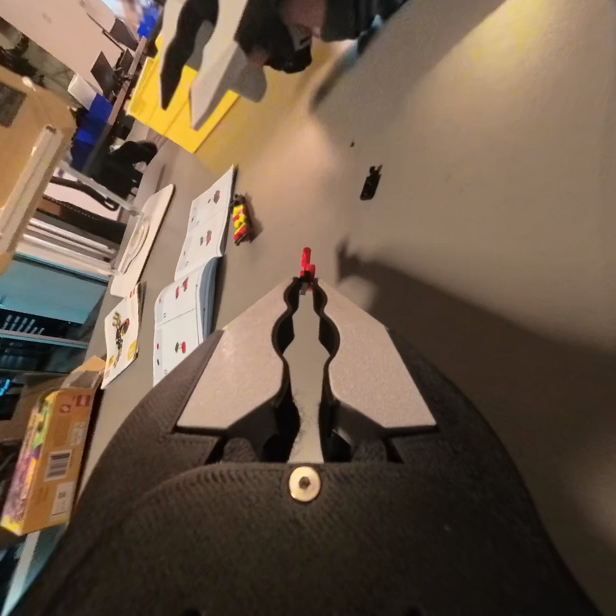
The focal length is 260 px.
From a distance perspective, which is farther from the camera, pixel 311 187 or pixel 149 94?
pixel 149 94

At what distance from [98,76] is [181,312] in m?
2.877

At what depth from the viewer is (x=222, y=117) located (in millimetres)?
428

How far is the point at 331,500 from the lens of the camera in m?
0.048

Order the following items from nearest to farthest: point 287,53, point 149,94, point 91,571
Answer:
1. point 91,571
2. point 287,53
3. point 149,94

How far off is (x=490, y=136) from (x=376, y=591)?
18.5 cm

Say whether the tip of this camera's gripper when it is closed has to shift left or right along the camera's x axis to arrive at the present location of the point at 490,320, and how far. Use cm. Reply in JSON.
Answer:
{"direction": "right", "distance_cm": 7.9}

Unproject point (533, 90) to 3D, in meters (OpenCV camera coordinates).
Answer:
(0.112, -0.108, 0.129)

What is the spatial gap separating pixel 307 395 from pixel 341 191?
14.8 centimetres

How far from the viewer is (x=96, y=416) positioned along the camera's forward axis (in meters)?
0.376

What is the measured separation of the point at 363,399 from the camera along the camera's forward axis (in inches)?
2.79

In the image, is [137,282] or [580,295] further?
[137,282]

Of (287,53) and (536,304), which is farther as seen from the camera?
(287,53)

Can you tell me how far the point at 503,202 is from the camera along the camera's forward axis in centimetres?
12.2

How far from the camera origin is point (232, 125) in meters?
0.386

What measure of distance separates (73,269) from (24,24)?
14.284 ft

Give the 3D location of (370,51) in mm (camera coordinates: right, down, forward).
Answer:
(54, -222, 224)

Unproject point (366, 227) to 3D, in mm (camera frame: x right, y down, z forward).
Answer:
(39, -53, 169)

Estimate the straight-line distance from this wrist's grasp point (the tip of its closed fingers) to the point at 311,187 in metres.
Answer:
0.110

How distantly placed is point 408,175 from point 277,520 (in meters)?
0.179

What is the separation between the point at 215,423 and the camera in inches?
2.54

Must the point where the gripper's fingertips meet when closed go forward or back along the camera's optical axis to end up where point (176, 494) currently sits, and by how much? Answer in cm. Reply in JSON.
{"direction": "back", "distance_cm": 10.4}

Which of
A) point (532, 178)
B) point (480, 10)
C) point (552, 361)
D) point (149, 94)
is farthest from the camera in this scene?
point (149, 94)

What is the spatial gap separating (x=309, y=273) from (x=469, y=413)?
98 mm

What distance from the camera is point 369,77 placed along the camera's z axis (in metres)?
0.215

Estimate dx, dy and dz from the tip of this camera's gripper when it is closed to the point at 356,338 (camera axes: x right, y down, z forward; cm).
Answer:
(1.7, 2.6, -6.0)

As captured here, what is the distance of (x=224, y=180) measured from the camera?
336mm
